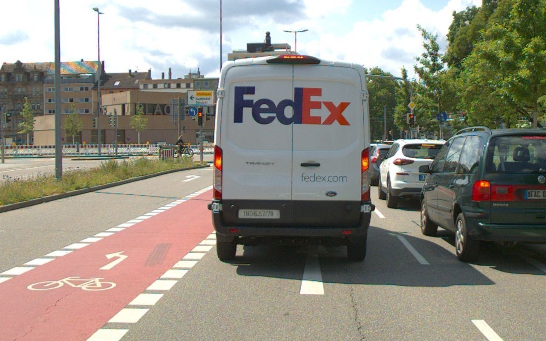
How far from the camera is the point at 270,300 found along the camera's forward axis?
8.66 meters

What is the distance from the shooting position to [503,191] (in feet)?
29.5

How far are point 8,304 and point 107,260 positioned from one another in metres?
2.65

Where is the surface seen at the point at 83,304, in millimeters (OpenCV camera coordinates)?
(-1800, 1213, 7067)

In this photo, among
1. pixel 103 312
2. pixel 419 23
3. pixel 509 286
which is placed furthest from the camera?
pixel 419 23

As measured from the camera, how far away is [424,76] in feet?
101

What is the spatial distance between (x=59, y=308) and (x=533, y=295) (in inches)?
186

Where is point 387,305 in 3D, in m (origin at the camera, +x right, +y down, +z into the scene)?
(1.11, 1.25, 7.01)

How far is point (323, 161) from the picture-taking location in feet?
28.4

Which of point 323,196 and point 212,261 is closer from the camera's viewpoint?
point 323,196

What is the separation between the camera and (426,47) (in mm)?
31576

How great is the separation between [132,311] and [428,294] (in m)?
3.00

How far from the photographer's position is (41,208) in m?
17.0

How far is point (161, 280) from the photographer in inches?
329

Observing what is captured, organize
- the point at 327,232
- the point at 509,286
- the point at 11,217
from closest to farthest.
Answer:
the point at 509,286
the point at 327,232
the point at 11,217

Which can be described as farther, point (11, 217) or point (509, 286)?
point (11, 217)

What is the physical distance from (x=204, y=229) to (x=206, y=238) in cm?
119

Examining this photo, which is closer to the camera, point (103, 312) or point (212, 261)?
point (103, 312)

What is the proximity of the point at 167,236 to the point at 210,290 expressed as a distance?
15.0ft

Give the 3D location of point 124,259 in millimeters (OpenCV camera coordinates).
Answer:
(-1971, 1131, 9826)

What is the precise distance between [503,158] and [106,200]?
12.6 metres

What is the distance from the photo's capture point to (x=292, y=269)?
29.8 ft

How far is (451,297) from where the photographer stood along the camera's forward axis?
7.41 meters
